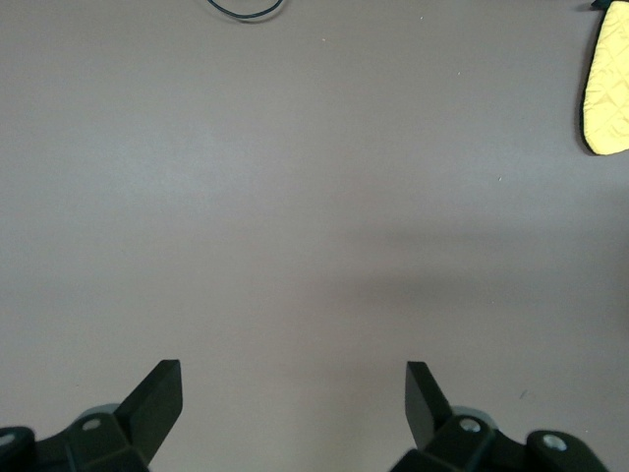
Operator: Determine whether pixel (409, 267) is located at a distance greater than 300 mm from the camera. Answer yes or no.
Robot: yes
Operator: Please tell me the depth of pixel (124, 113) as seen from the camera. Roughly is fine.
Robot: roughly 59 cm
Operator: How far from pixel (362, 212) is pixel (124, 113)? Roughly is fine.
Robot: roughly 40 cm
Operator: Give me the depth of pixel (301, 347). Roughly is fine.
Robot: roughly 64 cm
